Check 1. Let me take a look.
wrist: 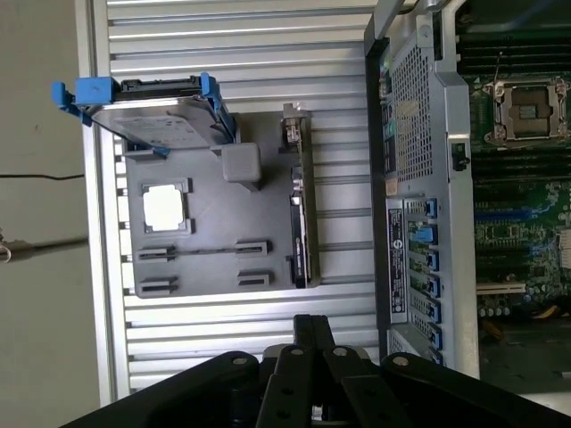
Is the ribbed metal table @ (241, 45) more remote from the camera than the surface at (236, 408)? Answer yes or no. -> yes
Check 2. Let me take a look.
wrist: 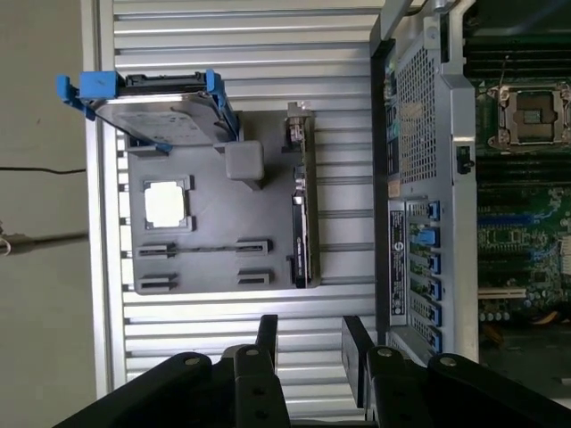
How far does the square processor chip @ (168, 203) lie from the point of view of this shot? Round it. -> approximately 39 cm
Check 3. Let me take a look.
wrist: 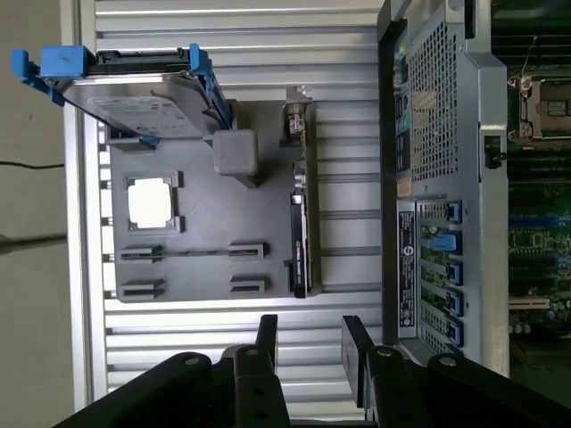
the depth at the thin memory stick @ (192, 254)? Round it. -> approximately 37 cm
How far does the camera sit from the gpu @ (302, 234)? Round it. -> approximately 30 cm
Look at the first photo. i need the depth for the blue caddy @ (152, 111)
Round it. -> approximately 27 cm
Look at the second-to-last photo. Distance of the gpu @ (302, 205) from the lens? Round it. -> approximately 34 cm
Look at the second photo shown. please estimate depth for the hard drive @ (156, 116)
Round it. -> approximately 30 cm
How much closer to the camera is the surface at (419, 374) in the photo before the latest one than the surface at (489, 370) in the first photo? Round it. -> 19 cm
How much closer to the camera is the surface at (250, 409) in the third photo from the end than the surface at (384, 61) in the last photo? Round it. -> 25 cm
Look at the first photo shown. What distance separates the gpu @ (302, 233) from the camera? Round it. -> approximately 34 cm
